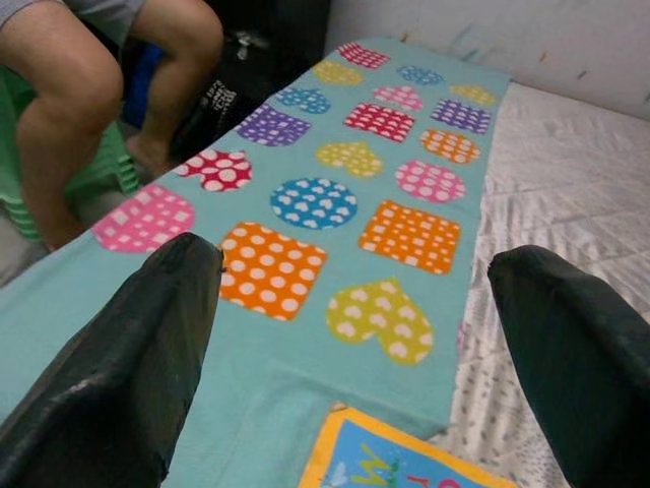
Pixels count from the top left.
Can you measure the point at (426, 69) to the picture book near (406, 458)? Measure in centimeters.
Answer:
108.0 cm.
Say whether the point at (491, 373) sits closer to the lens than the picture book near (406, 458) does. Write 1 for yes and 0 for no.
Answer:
0
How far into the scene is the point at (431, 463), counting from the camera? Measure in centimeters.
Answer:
38.3 cm.
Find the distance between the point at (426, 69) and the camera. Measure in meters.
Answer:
1.188 m.
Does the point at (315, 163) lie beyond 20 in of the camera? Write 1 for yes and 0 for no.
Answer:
1
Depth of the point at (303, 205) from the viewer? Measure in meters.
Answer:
0.650 m.
